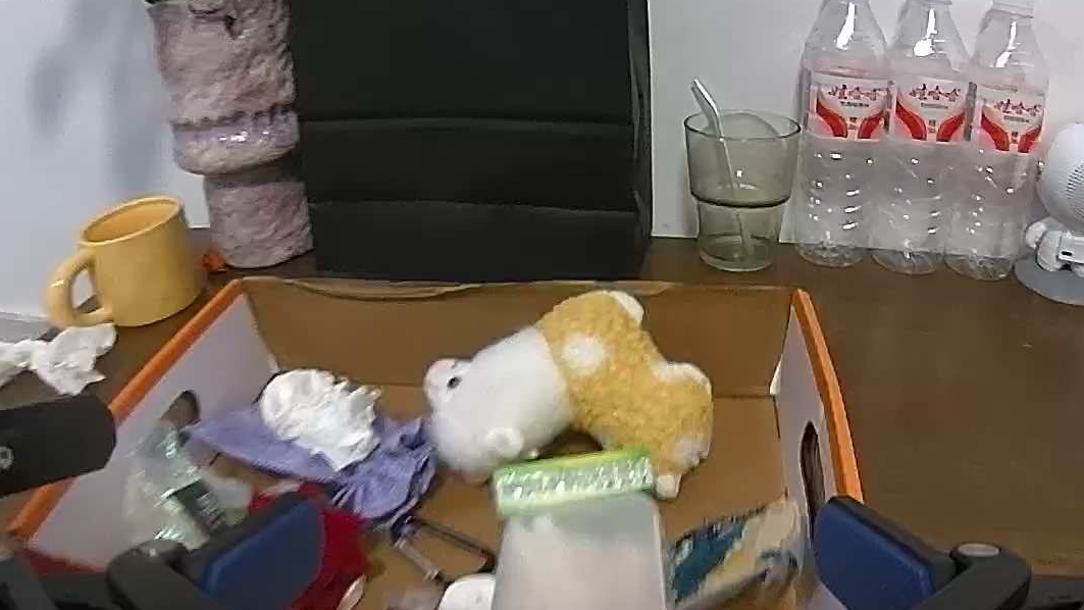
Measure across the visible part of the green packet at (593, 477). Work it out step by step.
Physical size ≈ 6.7 cm
Opposite edges: (493, 497), (652, 466)
Apparent size = √((652 − 493)² + (497 − 466)²) = 162 px
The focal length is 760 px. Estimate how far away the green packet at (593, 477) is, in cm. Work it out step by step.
Depth = focal length × physical size / apparent size = 760 × 6.7 / 162 = 31.4 cm
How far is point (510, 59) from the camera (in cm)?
48.3
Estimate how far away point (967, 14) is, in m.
0.493
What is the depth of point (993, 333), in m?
0.479
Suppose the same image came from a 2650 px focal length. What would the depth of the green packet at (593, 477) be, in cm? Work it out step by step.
Depth = focal length × physical size / apparent size = 2650 × 6.7 / 162 = 109.6 cm
